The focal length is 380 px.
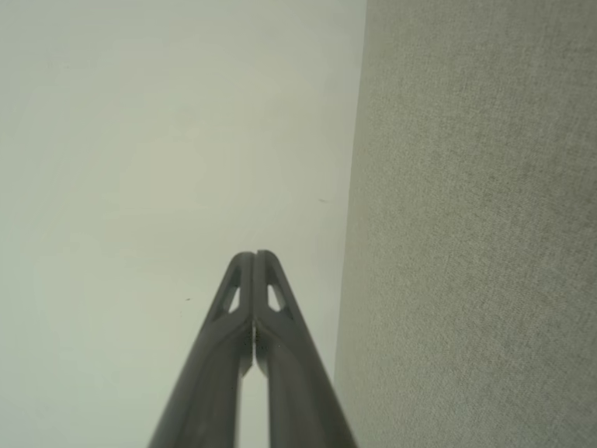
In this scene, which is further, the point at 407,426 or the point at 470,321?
the point at 407,426

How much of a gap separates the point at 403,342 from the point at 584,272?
17.7 centimetres

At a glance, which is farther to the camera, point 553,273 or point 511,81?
point 511,81

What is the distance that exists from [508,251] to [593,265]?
46 millimetres

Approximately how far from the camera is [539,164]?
0.178 meters

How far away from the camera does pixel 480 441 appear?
0.213 metres

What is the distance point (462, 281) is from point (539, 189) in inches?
2.94

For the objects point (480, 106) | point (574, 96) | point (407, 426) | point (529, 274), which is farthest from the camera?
point (407, 426)

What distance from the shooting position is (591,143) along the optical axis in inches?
6.05

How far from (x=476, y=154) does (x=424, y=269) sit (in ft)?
0.301

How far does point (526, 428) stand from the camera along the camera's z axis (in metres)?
0.182

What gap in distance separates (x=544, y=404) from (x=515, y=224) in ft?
0.277

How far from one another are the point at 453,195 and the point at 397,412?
0.192m

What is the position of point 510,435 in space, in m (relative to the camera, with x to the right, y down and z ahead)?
(0.109, 0.108, 0.192)

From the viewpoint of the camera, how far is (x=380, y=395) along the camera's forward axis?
0.354 m

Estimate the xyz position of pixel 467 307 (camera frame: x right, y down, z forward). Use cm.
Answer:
(10.0, 5.0, 22.8)

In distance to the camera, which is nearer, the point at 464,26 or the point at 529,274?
the point at 529,274

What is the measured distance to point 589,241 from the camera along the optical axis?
6.06 inches

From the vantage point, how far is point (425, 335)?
0.276m

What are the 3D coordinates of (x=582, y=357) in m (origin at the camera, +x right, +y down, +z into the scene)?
(0.116, 0.054, 0.156)

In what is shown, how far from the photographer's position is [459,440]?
0.763 feet

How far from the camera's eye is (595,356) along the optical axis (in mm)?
150

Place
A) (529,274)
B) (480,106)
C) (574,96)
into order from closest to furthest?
(574,96), (529,274), (480,106)
